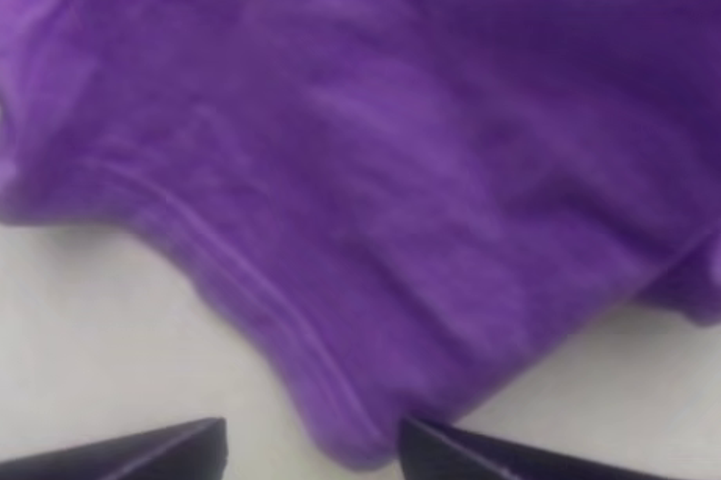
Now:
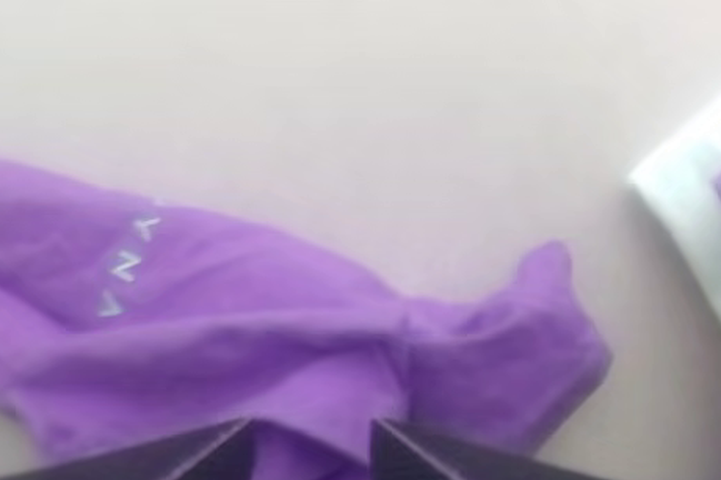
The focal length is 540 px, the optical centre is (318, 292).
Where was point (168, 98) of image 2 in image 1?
out of view
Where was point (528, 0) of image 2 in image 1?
out of view
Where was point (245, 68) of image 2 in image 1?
out of view
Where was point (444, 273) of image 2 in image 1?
out of view
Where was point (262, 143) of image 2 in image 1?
out of view
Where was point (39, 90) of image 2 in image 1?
out of view
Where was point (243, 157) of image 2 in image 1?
out of view
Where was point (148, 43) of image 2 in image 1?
out of view
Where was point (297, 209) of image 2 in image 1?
out of view
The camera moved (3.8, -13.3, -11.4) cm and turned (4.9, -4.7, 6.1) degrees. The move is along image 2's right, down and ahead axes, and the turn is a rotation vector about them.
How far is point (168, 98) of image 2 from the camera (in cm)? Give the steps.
Match in image 1: out of view, so can't triangulate
Depth by eye ≈ 21.6 cm
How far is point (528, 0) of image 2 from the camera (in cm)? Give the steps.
Match in image 1: out of view, so can't triangulate
Depth by eye ≈ 16.0 cm
